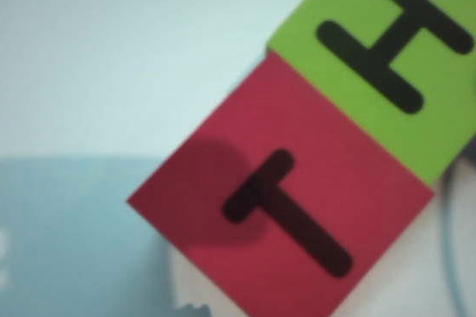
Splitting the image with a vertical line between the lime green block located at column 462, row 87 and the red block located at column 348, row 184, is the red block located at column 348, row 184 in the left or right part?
Left

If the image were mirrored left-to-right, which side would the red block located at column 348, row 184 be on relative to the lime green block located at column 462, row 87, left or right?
Right

